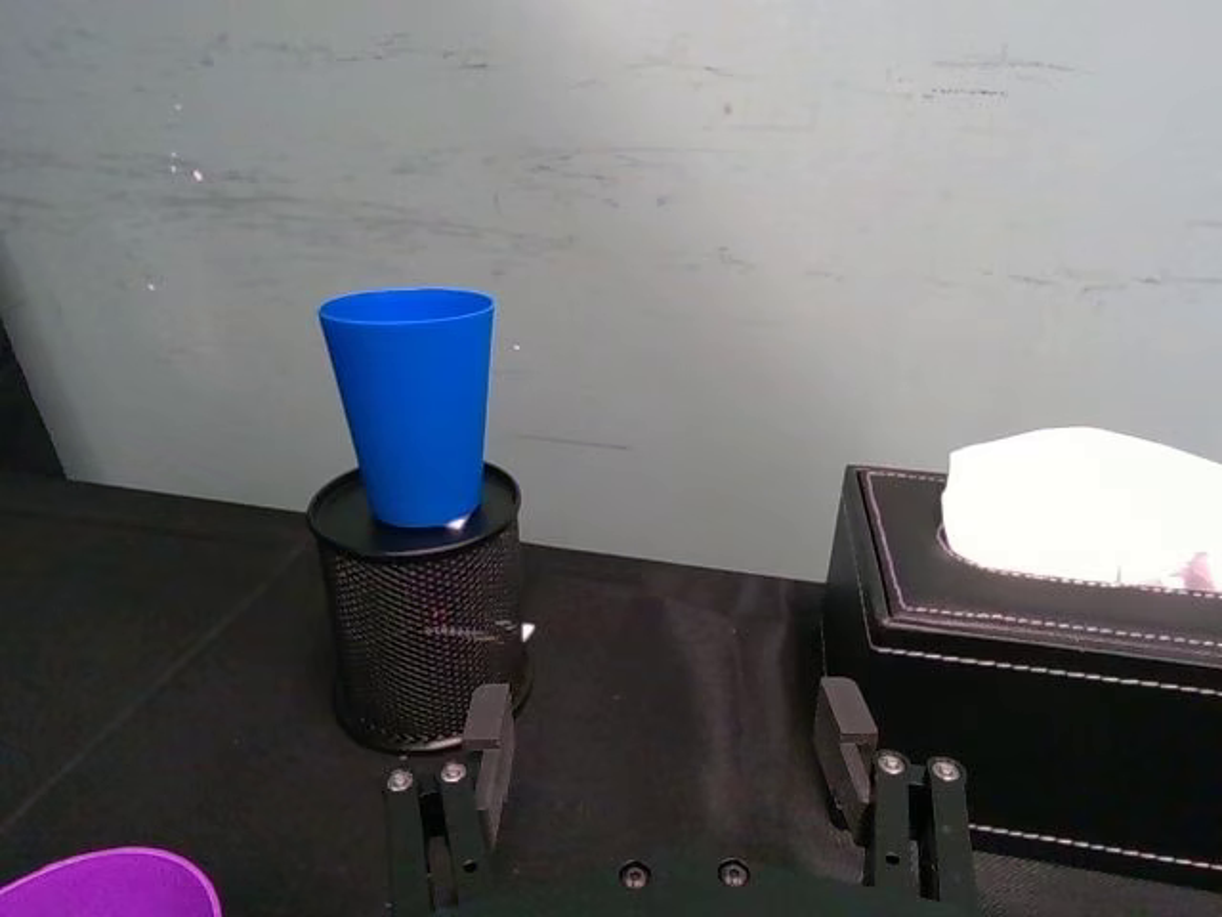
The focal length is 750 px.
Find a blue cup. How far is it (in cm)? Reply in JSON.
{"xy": [409, 348], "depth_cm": 25.0}
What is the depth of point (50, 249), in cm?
79.4
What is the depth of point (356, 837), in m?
0.270
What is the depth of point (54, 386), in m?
0.871
